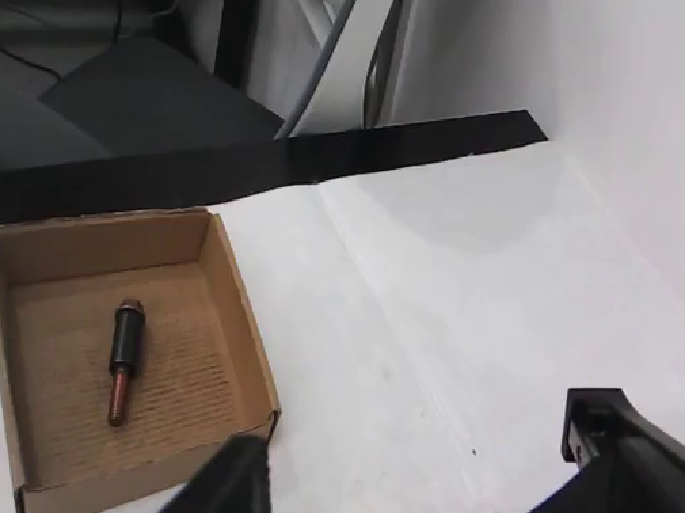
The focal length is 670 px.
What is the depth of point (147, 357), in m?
0.39
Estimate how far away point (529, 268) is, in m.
0.53
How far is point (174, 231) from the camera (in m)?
0.42
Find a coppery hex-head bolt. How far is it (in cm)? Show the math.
Position in the image: (128, 315)
Endpoints: (116, 426), (132, 299)
Apparent size = sqrt((132 - 116)^2 + (426 - 299)^2) = 128 px
Actual size ≈ 7.5 cm
Depth = focal length * actual size / apparent size = 670 * 7.5 / 128 = 39.3 cm
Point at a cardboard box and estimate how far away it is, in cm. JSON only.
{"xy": [204, 387], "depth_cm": 39.1}
